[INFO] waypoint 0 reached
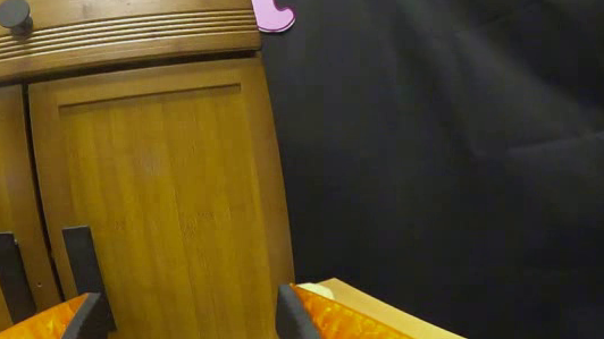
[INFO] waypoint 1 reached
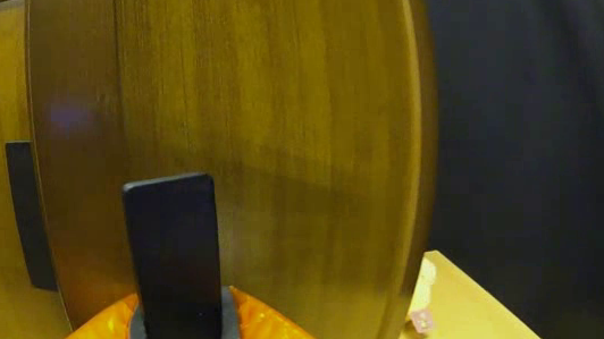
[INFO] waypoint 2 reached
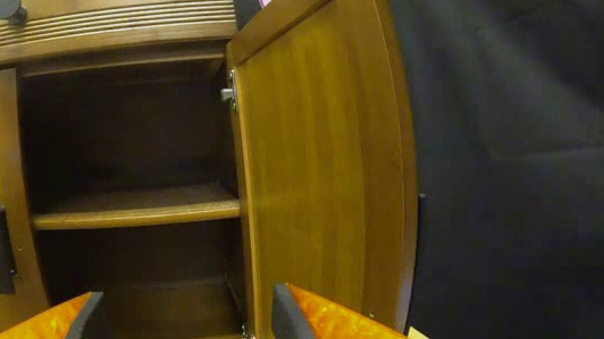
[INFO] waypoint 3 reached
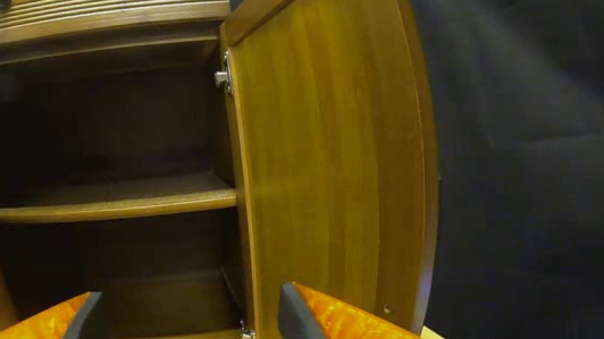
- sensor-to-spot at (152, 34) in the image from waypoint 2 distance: 16 inches
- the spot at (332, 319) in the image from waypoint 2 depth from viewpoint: 5 inches
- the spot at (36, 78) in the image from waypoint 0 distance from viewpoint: 13 inches
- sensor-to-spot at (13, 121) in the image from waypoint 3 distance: 24 inches
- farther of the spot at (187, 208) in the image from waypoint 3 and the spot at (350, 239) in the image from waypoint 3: The spot at (187, 208) in the image from waypoint 3
